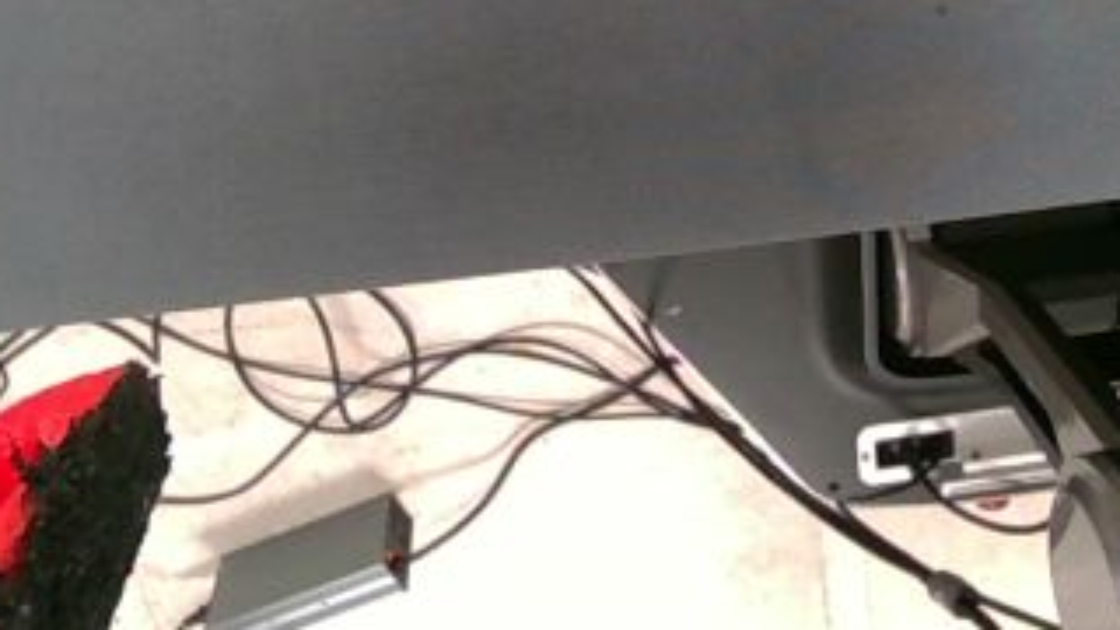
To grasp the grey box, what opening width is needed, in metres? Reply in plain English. For the grey box, the width is 0.09 m.
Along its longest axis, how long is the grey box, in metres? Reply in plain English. In real life, the grey box is about 0.23 m long.
